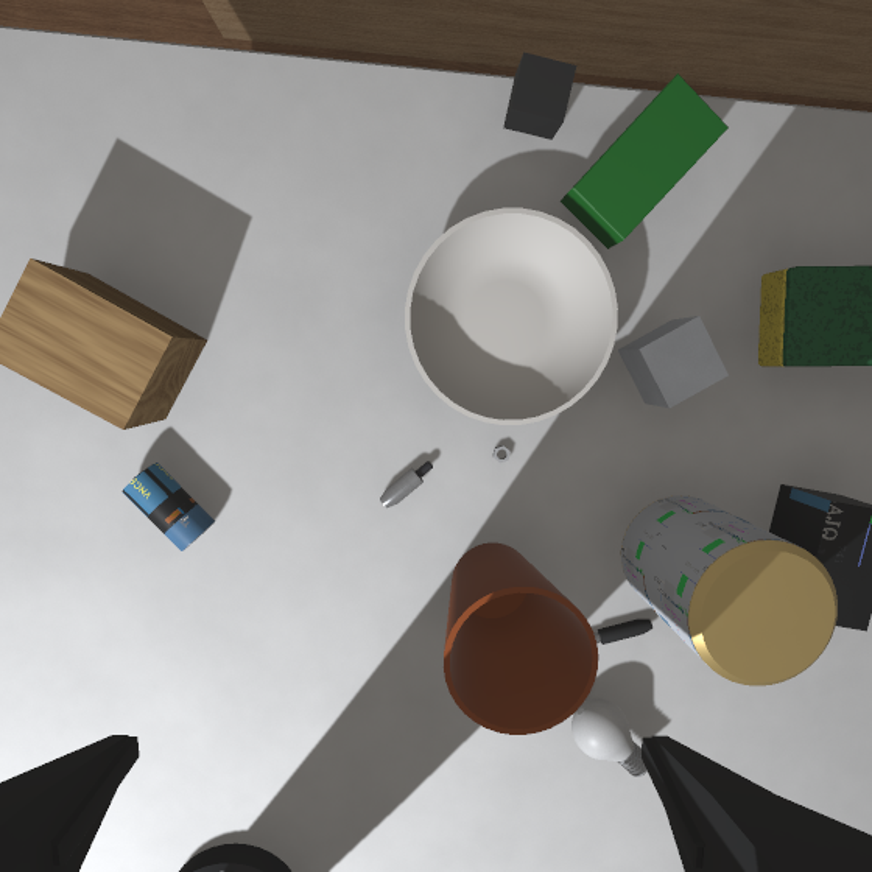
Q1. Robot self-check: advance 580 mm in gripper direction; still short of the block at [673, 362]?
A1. no

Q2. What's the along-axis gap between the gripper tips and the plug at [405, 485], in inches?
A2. 10.6 in

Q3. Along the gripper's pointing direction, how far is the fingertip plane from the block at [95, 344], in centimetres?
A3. 21.8 cm

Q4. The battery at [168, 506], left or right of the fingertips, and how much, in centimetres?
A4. left: 14.9 cm

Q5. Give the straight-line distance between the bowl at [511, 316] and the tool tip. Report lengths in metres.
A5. 0.302 m

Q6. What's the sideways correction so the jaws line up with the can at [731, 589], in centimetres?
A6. right: 14.9 cm

